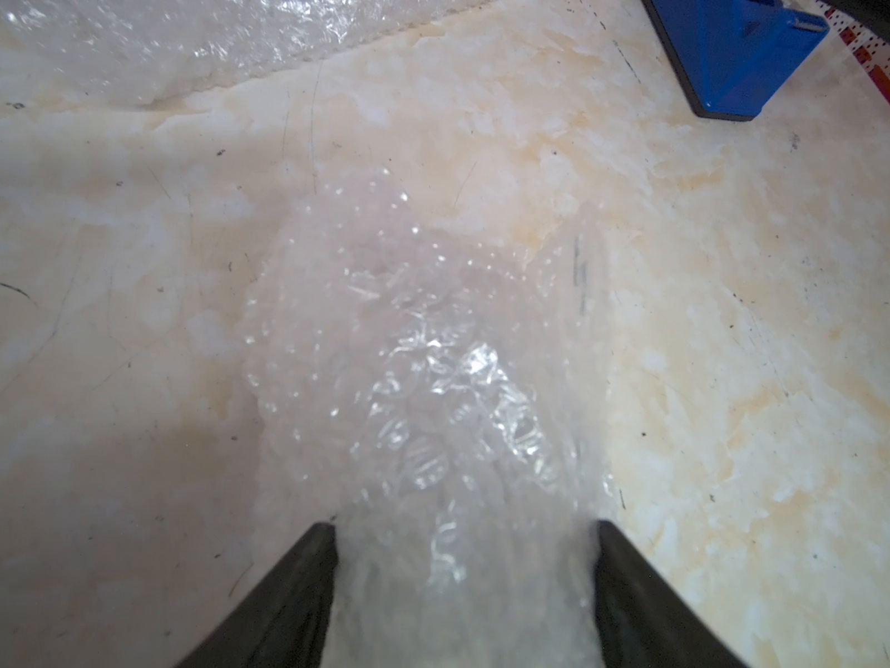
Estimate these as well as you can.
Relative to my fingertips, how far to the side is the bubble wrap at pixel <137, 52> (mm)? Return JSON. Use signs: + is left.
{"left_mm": 114}
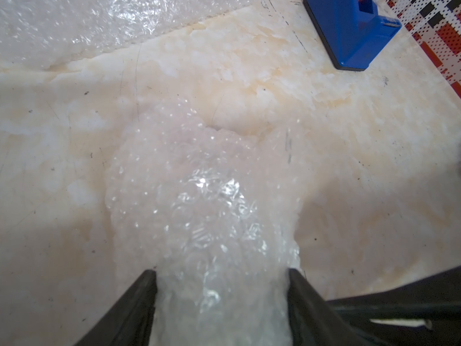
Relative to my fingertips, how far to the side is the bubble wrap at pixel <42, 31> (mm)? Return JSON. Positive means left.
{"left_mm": 117}
